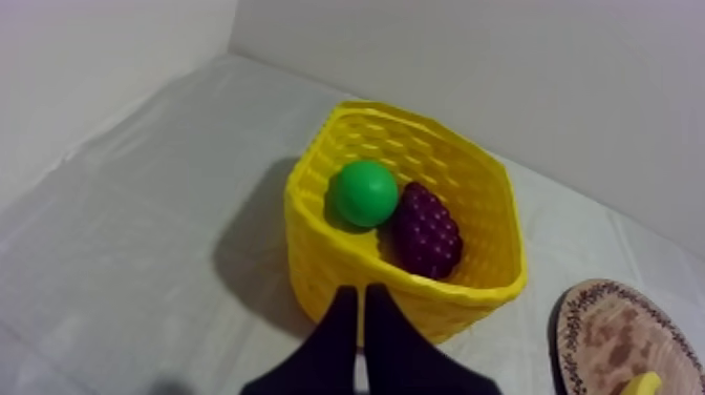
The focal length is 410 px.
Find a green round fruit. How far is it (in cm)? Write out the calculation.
Location: (363, 191)
Edge pixels: (337, 220), (387, 170)
Span in the image = sqrt((387 - 337)**2 + (220 - 170)**2) = 71 px
Actual span ~ 6.8 cm
Depth = focal length * actual span / span in the image = 410 * 6.8 / 71 = 39.3 cm
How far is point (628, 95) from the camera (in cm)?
53.5
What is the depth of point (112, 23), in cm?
37.1
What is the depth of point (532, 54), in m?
0.557
